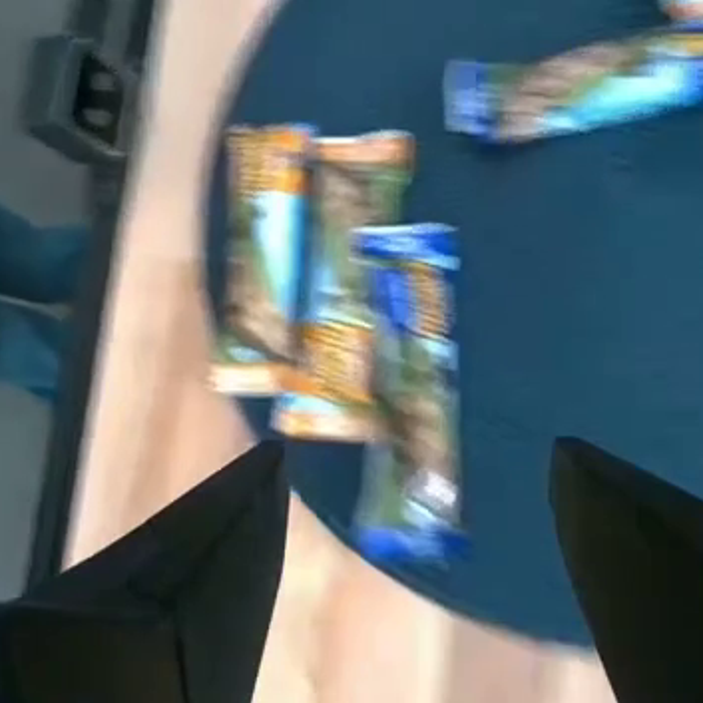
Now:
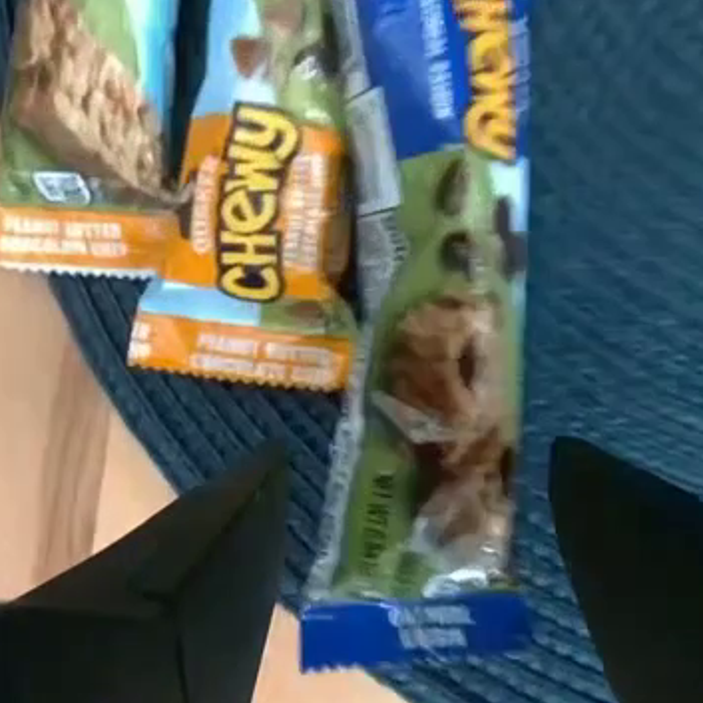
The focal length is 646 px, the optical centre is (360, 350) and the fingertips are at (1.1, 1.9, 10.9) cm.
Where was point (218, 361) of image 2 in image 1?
[321, 430]
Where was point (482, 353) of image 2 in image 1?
[434, 419]
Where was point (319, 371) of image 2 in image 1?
[367, 432]
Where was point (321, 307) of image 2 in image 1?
[366, 404]
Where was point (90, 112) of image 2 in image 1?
[259, 323]
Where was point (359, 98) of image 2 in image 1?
[377, 317]
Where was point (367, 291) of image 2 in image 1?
[384, 396]
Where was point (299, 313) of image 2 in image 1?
[356, 407]
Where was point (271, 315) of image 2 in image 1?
[345, 408]
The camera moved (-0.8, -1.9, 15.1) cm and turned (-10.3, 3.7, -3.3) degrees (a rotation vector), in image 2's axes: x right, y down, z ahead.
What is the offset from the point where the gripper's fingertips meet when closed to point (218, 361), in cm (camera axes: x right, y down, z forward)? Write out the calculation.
Match in image 1: (321, 430)
Lens distortion: small
With the camera's turn undone = (321, 430) rotated by (10.3, -3.7, 3.3) degrees = (278, 310)
Parallax in x = 278 - 218 = 60 px
Pixels from centre = 278 - 360 = -82 px
Depth = (focal length * move right - pixels from centre * move ahead) / parallax = (646 * (-0.8) - (-82) * 15.1) / 60 = (-516.8 - (-1238.2)) / 60 = 721.4 / 60 = 12.0 cm
Right of the camera = (x - centre x) * depth / focal length = (218 - 360) * 12.0 / 646 = -2.6 cm
Down from the camera = (y - centre y) * depth / focal length = (361 - 350) * 12.0 / 646 = 0.2 cm
From the fingertips = (right, down, depth) - fingertips = (-2.6, 0.2, 12.0) - (1.1, 1.9, 10.9) = (-3.7, -1.7, 1.1) cm
Between the fingers? no
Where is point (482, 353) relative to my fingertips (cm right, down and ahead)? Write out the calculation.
Match in image 1: (434, 419)
Lens distortion: small
With the camera's turn undone = (434, 419) rotated by (10.3, -3.7, 3.3) degrees = (391, 305)
Parallax in x = 391 - 482 = -91 px
Pixels from centre = 391 - 360 = 31 px
Depth = (focal length * move right - pixels from centre * move ahead) / parallax = (646 * (-0.8) - 31 * 15.1) / (-91) = (-516.8 - 468.1) / (-91) = -984.9 / (-91) = 10.8 cm
Right of the camera = (x - centre x) * depth / focal length = (482 - 360) * 10.8 / 646 = 2.0 cm
Down from the camera = (y - centre y) * depth / focal length = (353 - 350) * 10.8 / 646 = 0.1 cm
From the fingertips = (right, down, depth) - fingertips = (2.0, 0.1, 10.8) - (1.1, 1.9, 10.9) = (0.9, -1.8, -0.1) cm
Between the fingers? maybe
